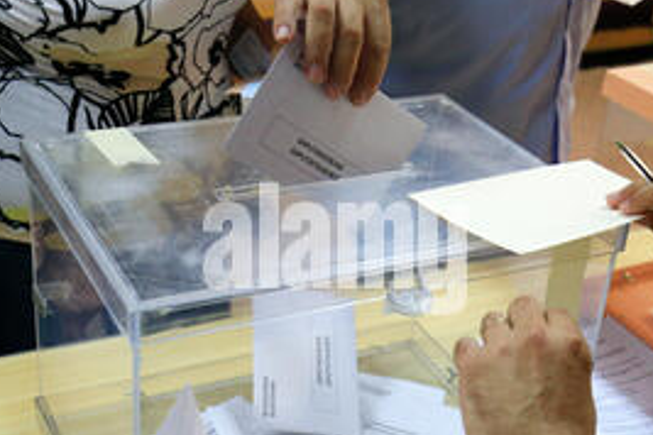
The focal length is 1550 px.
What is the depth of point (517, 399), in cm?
113.5
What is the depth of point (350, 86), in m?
1.179
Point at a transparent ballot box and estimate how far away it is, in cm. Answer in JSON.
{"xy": [267, 353], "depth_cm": 130.6}
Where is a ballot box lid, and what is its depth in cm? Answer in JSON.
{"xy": [243, 213], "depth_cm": 122.1}
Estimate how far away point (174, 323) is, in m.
1.084
